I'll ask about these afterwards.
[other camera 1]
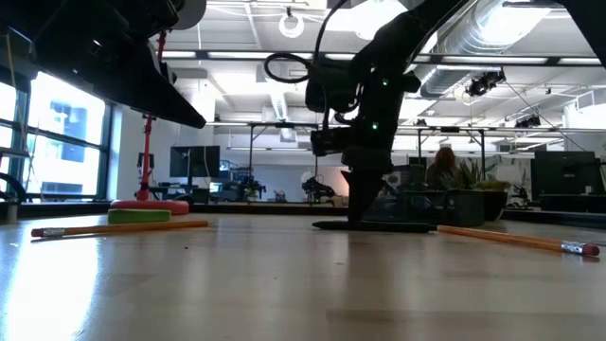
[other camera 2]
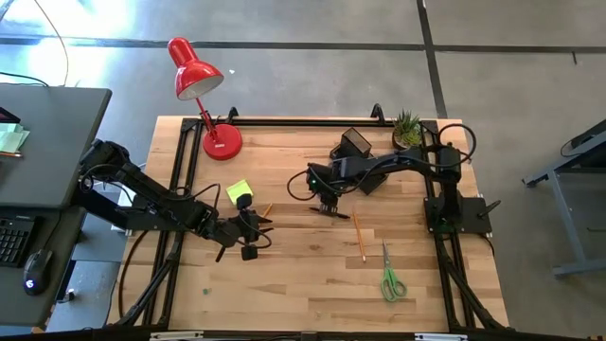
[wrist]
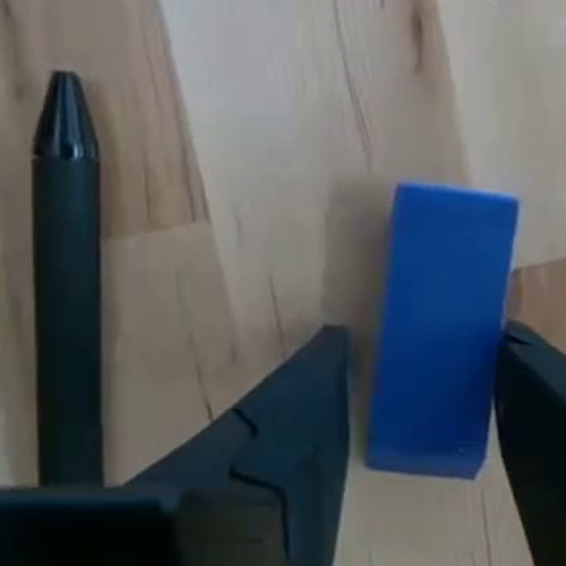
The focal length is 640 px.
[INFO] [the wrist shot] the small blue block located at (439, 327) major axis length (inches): 1.7
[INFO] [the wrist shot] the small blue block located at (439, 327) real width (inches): 0.7
